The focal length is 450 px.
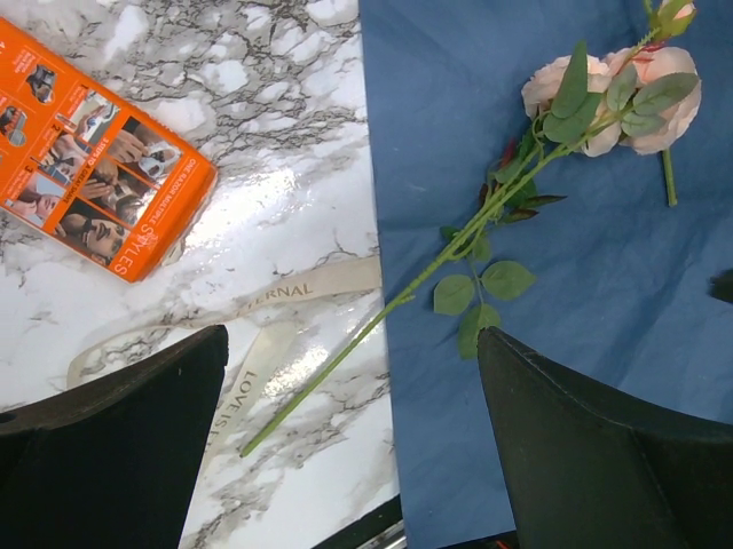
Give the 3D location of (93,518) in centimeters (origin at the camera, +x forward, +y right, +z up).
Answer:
(7.9, -4.9, -4.2)

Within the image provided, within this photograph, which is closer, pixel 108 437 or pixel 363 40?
pixel 108 437

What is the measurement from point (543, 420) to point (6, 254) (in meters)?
0.37

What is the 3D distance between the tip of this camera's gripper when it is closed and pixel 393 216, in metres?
0.21

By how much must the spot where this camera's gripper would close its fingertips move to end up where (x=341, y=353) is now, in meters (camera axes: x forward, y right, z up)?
(0.203, -0.015, -0.039)

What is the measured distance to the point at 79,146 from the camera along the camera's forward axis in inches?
11.28

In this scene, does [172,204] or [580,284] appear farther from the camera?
[580,284]

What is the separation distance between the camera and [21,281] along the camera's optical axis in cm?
31.5

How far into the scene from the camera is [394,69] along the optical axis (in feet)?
1.10

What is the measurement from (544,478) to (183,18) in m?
0.35

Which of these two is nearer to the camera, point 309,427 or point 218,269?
point 218,269

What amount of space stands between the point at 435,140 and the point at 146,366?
0.968ft

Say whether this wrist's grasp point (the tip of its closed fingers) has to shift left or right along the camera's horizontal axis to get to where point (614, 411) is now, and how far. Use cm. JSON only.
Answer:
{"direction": "right", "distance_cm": 4.9}

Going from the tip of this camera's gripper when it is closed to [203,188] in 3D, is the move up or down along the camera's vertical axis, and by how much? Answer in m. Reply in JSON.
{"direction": "up", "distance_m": 0.082}

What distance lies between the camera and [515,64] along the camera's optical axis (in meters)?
0.35

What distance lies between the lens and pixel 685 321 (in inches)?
16.21

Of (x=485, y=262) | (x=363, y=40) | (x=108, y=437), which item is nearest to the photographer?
(x=108, y=437)

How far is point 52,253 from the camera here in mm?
315

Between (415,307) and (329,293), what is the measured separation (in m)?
0.07

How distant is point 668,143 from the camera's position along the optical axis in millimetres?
328

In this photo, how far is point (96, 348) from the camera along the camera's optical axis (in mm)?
329

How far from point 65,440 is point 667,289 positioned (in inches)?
18.15

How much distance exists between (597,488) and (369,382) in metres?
0.30

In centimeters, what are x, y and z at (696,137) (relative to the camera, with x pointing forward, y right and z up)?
(38.6, 28.5, 12.4)

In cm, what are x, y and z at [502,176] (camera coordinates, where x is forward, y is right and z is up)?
(34.8, 10.3, 8.0)

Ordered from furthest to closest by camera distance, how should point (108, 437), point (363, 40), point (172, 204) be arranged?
point (363, 40) → point (172, 204) → point (108, 437)

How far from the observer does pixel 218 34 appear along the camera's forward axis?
1.029 feet
